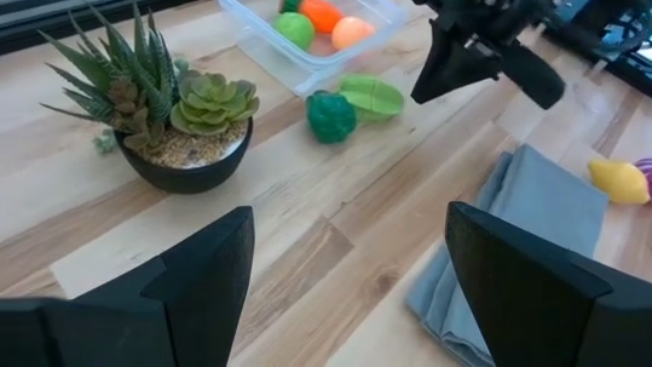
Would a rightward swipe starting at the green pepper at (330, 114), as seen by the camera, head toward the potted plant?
no

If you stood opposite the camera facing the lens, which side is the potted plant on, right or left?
right

